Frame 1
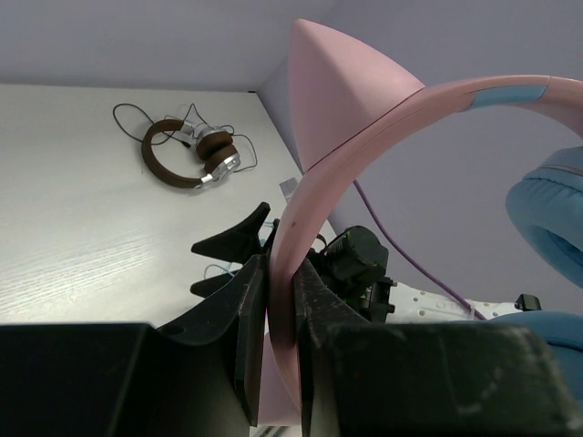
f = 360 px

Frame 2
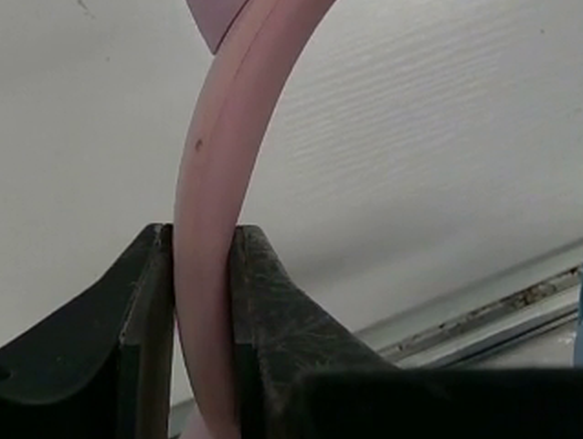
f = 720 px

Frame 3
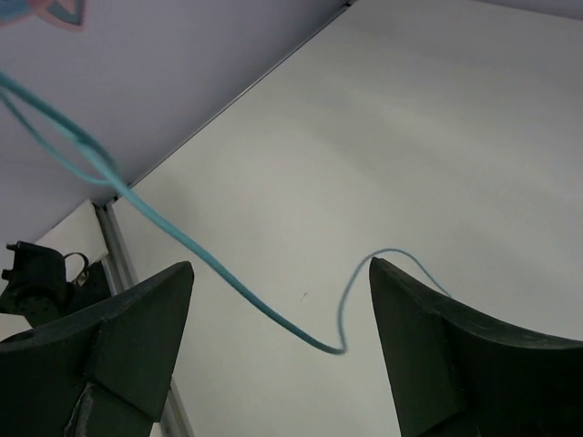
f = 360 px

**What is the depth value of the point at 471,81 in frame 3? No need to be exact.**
475 millimetres

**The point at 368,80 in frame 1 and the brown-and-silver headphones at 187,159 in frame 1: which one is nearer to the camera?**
the point at 368,80 in frame 1

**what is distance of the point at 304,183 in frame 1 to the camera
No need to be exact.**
118 millimetres

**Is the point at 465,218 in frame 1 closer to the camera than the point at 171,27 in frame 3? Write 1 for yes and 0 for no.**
0

